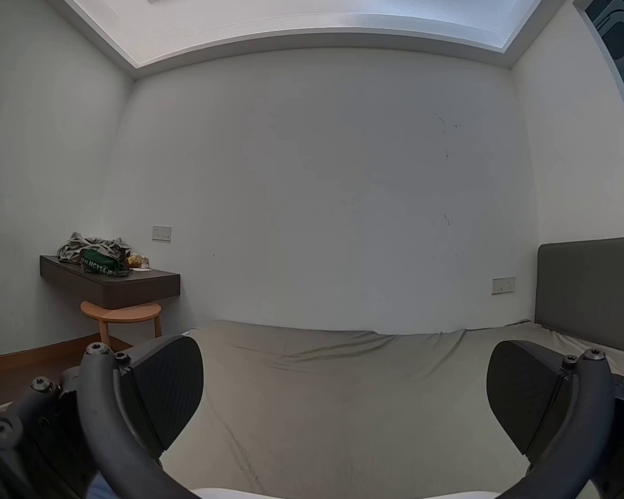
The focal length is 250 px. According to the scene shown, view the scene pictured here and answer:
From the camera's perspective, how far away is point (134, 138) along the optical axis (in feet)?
5.276

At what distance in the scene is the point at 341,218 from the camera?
53.95 inches

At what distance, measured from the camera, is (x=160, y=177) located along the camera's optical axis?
5.092ft

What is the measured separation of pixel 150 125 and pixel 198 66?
59.3 cm

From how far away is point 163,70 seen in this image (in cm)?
155.7

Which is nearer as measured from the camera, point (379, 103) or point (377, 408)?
point (377, 408)

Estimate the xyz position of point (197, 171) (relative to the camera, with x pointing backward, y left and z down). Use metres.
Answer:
(-1.503, 0.752, -0.477)

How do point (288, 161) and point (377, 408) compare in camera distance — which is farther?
point (288, 161)

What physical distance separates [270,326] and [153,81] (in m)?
2.149

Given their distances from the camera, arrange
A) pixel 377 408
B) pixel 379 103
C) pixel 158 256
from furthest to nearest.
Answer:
pixel 158 256 > pixel 379 103 > pixel 377 408

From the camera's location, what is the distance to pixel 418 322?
1.309 m

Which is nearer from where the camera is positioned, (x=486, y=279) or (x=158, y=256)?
(x=486, y=279)

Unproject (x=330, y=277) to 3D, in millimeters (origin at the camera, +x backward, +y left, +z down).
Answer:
(-1380, -96, 153)

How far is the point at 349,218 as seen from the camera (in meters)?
1.364

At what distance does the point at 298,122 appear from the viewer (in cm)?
140.7

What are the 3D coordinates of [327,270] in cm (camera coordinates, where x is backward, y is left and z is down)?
(-138.2, -8.2, 11.4)

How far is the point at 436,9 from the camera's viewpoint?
1100mm

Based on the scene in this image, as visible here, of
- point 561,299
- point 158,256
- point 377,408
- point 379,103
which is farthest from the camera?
point 158,256

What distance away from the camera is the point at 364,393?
2.446ft

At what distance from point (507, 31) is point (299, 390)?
2.508 m

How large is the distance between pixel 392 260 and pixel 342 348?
53.9cm

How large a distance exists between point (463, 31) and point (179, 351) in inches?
87.04

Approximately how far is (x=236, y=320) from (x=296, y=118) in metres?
1.264
